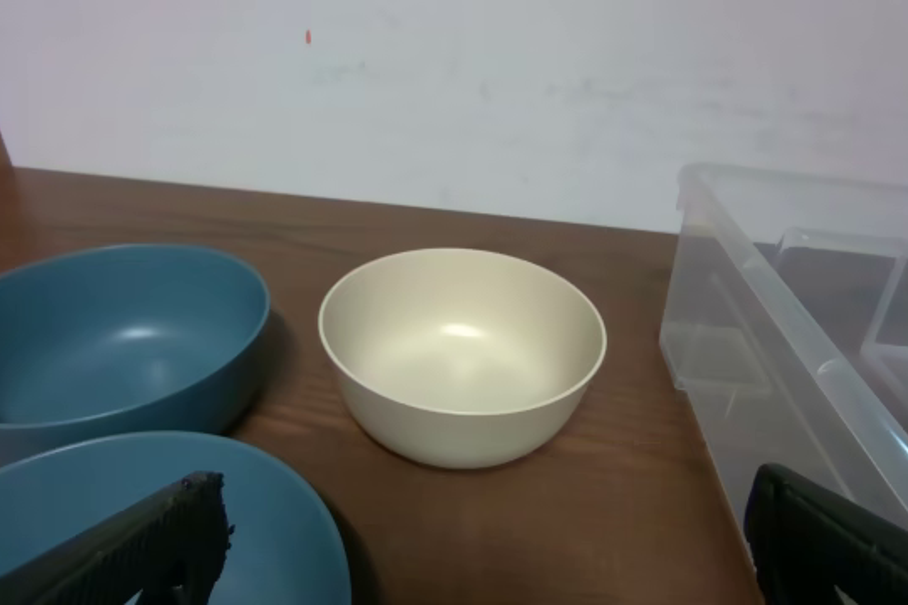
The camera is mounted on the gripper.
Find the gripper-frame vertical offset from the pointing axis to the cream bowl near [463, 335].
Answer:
down by 120 millimeters
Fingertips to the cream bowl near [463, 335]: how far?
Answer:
295 millimeters
